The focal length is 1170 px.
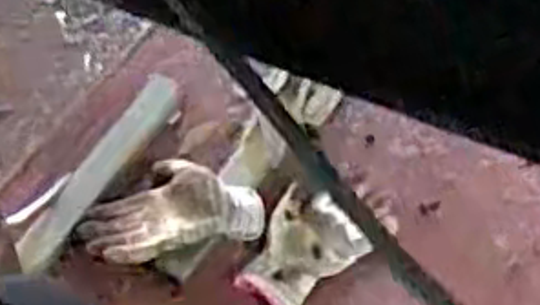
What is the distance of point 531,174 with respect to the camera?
4.553 ft

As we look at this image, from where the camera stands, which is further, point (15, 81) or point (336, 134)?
point (15, 81)

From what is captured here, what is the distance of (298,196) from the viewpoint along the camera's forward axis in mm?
1360

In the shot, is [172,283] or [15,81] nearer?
[172,283]

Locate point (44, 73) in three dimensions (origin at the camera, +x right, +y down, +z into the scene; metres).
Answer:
(-0.297, -0.104, 1.527)

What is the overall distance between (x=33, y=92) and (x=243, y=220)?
394 millimetres

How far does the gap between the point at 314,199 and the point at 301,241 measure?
60 millimetres

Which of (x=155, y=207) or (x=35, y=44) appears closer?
(x=155, y=207)

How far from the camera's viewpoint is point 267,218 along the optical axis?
1.324 m

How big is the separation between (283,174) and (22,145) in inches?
12.62

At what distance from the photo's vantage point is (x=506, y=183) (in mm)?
1365

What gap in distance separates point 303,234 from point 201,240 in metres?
0.116

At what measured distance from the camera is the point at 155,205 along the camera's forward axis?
131.3 cm

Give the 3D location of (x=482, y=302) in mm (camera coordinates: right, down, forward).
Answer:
(233, 165, 1300)

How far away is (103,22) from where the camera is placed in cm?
154.4

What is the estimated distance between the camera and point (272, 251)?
1.309 meters

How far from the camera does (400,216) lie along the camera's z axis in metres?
1.348

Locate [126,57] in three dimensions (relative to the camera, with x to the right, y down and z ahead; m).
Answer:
(-0.187, -0.124, 1.522)

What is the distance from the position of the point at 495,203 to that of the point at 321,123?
21.8 cm

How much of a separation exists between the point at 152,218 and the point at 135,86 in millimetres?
259

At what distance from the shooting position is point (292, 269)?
129.9 centimetres
